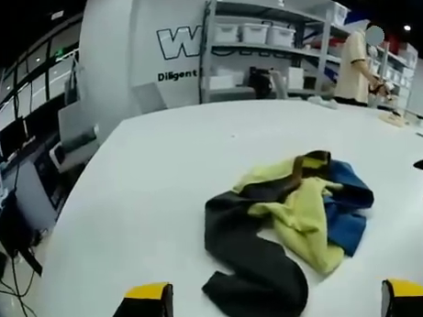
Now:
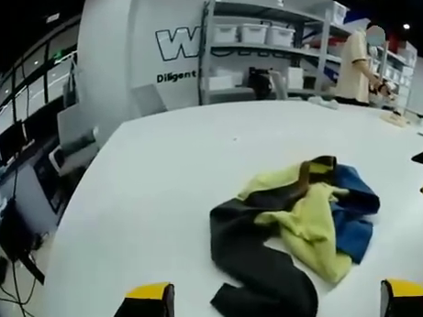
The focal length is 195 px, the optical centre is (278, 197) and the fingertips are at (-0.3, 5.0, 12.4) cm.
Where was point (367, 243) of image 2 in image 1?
[360, 236]
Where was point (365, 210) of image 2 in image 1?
[358, 204]
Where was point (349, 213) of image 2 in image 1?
[341, 205]
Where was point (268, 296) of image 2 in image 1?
[259, 284]
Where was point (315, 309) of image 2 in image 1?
[305, 299]
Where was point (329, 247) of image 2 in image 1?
[321, 238]
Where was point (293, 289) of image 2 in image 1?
[284, 279]
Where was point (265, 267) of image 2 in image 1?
[257, 256]
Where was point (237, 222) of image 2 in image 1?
[232, 212]
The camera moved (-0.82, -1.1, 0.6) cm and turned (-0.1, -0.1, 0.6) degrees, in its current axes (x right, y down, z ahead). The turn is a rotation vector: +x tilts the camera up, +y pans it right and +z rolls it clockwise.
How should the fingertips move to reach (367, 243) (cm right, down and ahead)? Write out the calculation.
In image 1: (360, 236)
Lens distortion: too large to triangulate
Estimated depth ≈ 25.0 cm
Right of the camera ≈ 12.5 cm
Down from the camera ≈ 6.4 cm
From the fingertips = (right, down, depth) - fingertips = (12.5, 6.4, 25.0) - (-0.3, 5.0, 12.4) = (12.8, 1.4, 12.6) cm
Is that point where the fingertips would close? no
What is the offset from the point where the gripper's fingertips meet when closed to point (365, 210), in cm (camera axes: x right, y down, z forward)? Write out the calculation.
In image 1: (358, 204)
Lens distortion: small
Without the rotation = (358, 204) rotated by (0.1, 0.1, -0.6) degrees = (358, 203)
Parallax in x = 358 - 365 = -7 px, too small to triangulate
Estimated depth ≈ 29.6 cm
Right of the camera ≈ 14.2 cm
Down from the camera ≈ 2.0 cm
From the fingertips = (right, down, depth) - fingertips = (14.2, 2.0, 29.6) - (-0.3, 5.0, 12.4) = (14.5, -3.0, 17.2) cm
Is that point where the fingertips would close? no
